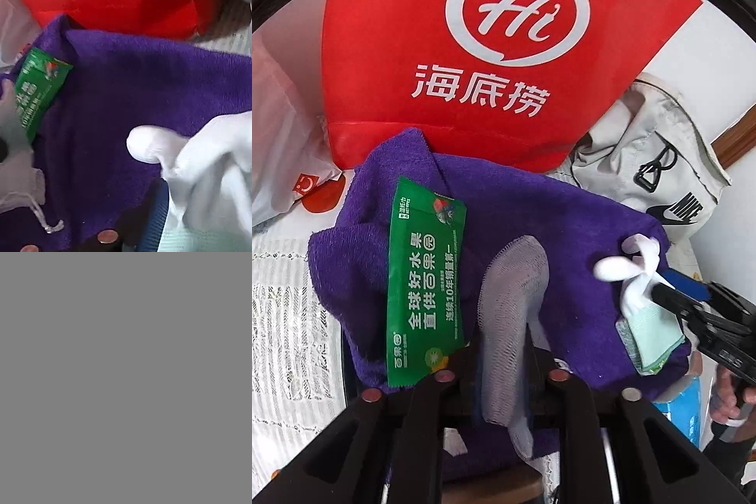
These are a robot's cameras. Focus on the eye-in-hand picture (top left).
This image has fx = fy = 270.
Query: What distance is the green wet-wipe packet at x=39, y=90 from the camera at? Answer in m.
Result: Roughly 0.257m.
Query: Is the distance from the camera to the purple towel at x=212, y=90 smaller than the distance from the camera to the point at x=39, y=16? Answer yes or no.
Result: Yes.
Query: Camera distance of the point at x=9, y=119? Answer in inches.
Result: Roughly 7.7in.
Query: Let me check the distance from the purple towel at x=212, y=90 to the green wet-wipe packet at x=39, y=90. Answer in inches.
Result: Roughly 6.5in.
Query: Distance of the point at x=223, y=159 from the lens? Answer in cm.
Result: Roughly 12.3cm.
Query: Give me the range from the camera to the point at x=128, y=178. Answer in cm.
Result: Roughly 19.5cm.
